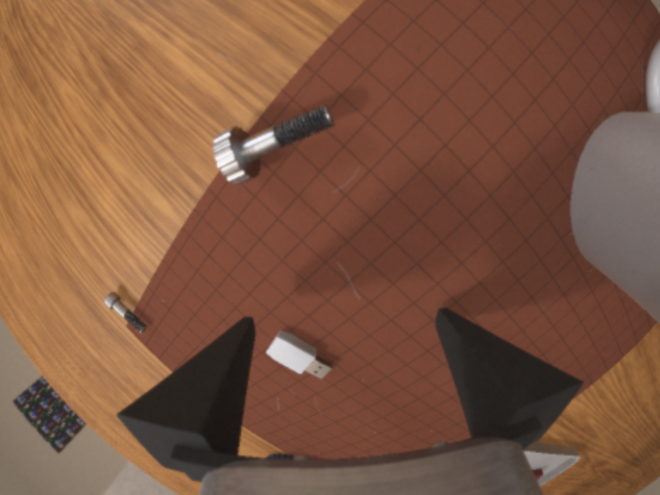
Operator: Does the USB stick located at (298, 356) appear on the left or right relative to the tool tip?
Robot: left
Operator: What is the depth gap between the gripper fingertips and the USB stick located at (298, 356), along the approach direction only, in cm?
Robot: 0.8
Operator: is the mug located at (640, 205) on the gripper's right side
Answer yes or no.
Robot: yes
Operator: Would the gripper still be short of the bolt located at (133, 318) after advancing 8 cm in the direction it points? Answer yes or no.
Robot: no
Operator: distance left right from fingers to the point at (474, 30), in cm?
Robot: 5.3 right
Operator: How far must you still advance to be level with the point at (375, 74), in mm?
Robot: 18
